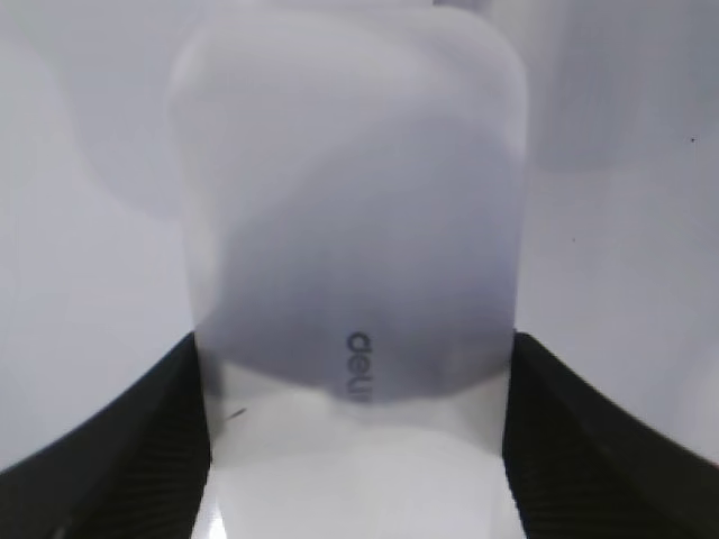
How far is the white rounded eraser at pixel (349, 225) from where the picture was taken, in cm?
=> 10.2 centimetres from the camera.
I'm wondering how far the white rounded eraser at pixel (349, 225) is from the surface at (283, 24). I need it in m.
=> The distance is about 0.038 metres.
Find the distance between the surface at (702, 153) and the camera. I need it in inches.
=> 10.8 inches or so.
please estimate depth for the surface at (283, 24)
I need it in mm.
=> Maybe 99 millimetres.
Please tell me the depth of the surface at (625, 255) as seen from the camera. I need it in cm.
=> Its depth is about 27.4 centimetres.
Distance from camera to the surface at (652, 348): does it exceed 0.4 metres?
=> No.
